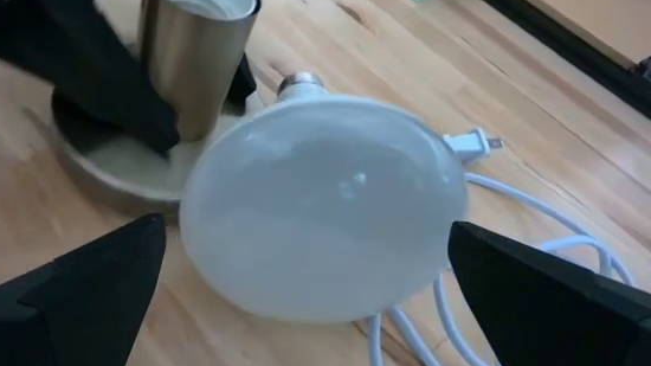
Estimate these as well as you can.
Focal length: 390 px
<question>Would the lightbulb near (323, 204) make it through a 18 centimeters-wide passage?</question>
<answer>yes</answer>
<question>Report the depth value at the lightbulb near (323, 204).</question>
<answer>0.113 meters</answer>
